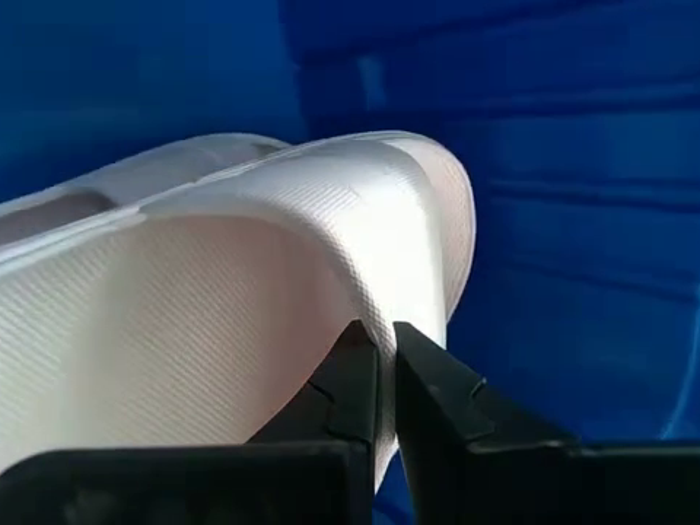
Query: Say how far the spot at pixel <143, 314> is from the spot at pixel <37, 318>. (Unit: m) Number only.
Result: 0.025
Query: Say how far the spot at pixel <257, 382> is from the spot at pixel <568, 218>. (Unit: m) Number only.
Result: 0.129
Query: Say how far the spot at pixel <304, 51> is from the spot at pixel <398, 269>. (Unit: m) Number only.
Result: 0.172
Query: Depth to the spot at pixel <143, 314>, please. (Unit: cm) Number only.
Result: 13.0
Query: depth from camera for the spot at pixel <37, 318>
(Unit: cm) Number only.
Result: 11.8
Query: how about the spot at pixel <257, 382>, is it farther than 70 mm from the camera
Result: Yes
